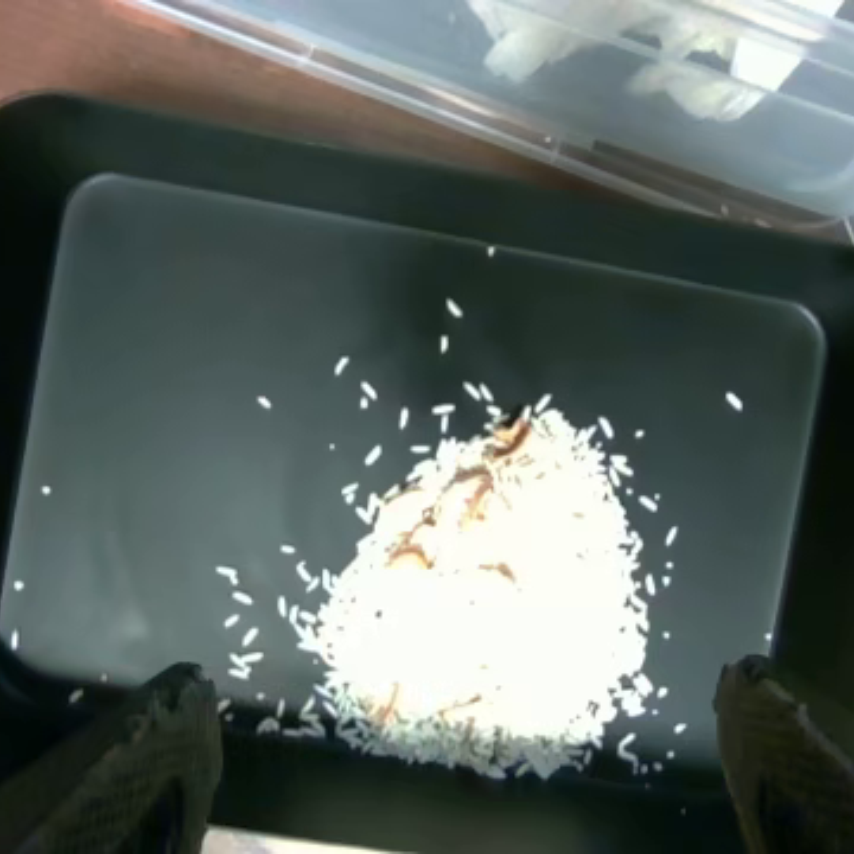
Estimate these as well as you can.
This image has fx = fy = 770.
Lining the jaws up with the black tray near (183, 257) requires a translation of 8.6 cm to the left and 1.5 cm up.
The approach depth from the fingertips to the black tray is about 16.8 cm.
